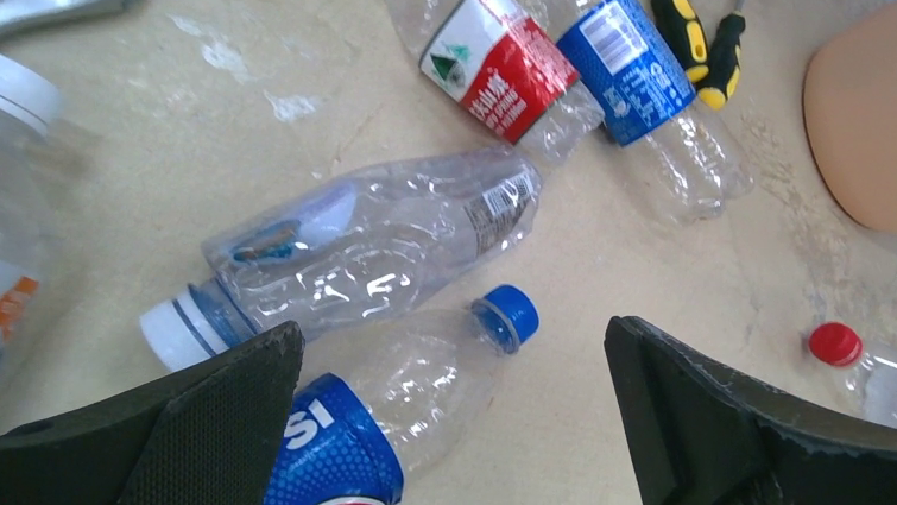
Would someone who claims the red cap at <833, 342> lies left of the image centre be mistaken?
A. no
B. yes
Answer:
B. yes
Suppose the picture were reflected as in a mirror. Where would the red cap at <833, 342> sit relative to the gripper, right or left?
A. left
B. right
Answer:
A. left
